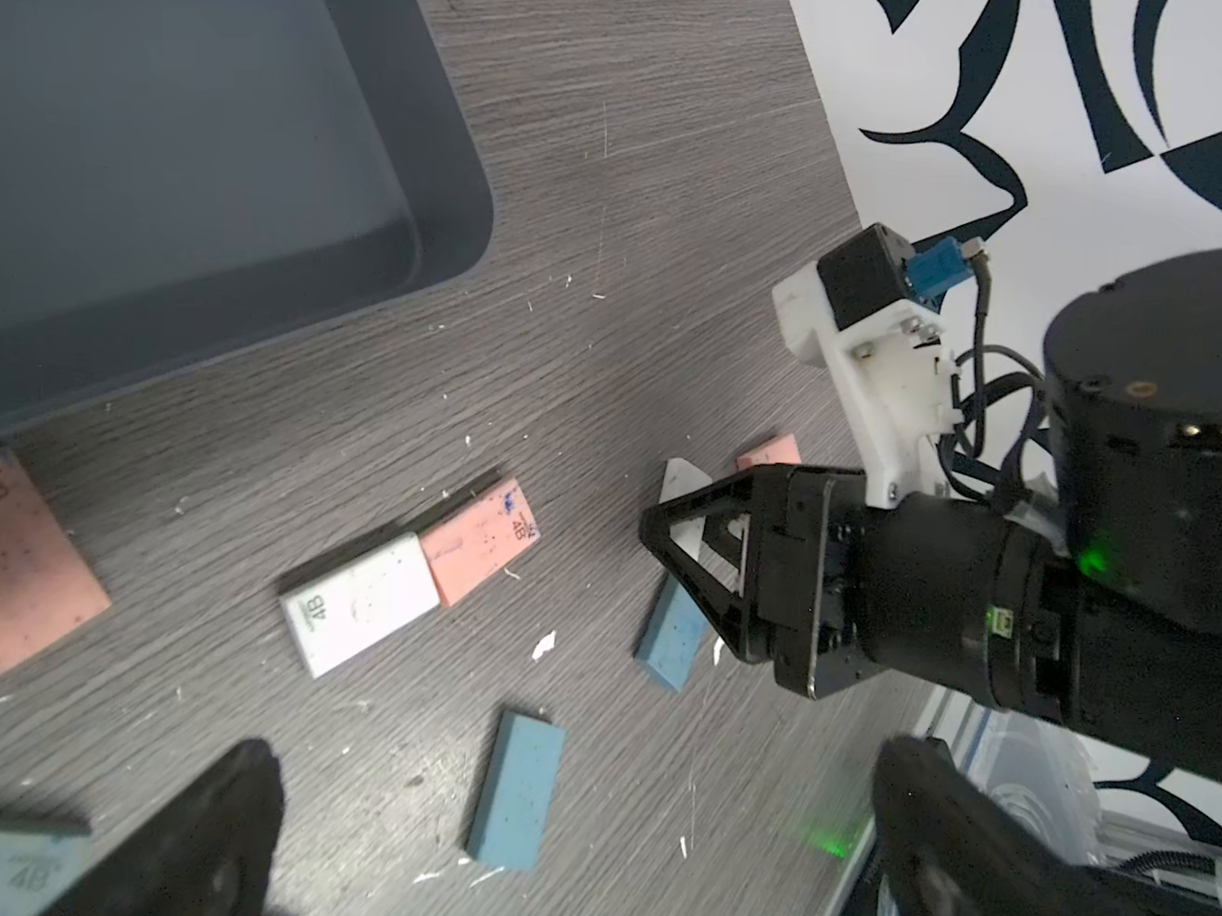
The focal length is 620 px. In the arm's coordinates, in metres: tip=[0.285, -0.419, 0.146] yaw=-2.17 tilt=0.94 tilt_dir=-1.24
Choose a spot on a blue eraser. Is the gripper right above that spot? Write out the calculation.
Blue eraser: pixel (517, 787)
Going straight down, the gripper lands at: (308, 684)
Offset right in the picture ≈ 0.073 m
Offset up in the picture ≈ -0.038 m
Picture right, in the arm's axes = (cos(yaw), sin(yaw)) = (cos(-2.17), sin(-2.17)) = (-0.564, -0.826)
Picture up, in the arm's axes = (-sin(yaw), cos(yaw)) = (0.826, -0.564)
Move = offset right × picture right + offset up × picture up = 0.073 × (-0.564, -0.826) + (-0.038) × (0.826, -0.564) = (-0.073, -0.039) m
New position = tip + move = (0.285, -0.419) + (-0.073, -0.039) = (0.212, -0.458) m
Distance to move = √((-0.073)² + (-0.039)²) = 0.083 m
Lined up (within 0.02 m)? 0.083 ≥ 0.02, so no
